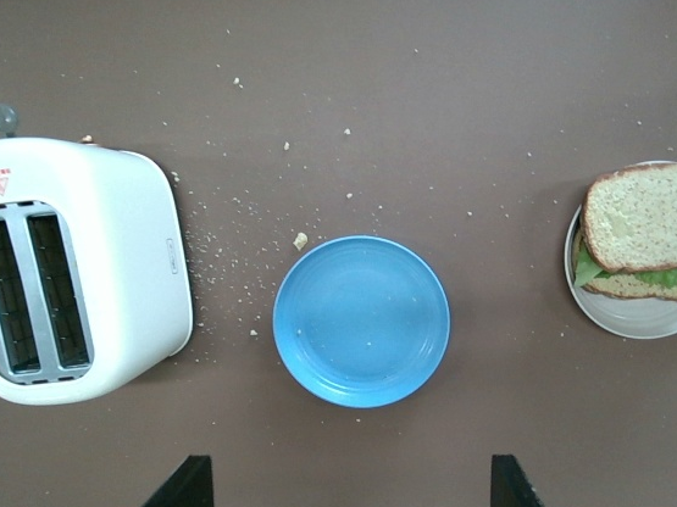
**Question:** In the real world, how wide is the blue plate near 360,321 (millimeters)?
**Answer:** 199

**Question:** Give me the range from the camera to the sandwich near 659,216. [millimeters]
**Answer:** 477

